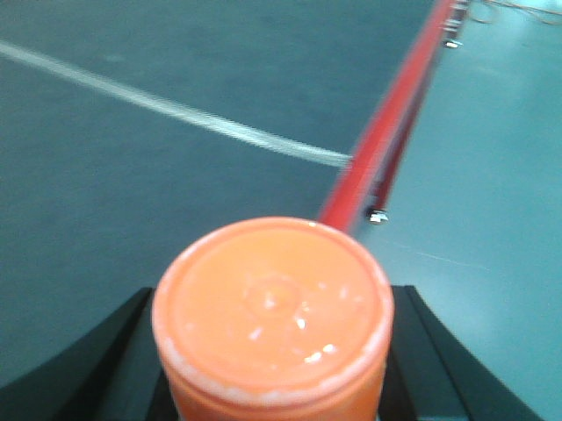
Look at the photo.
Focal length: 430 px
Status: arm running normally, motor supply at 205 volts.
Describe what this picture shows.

A shiny orange, round-topped object sits between dark gripper jaws, above a dark surface with a white line, with a red bar and a greenish surface beside it.

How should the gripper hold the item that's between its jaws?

Gently but firmly, by its sides.

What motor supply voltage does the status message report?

205 volts

At what distance from the camera does the spot at [440, 149] appear? Report lengths in millimeters.

1833 millimetres

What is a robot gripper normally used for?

It is used to grasp, hold and move objects.

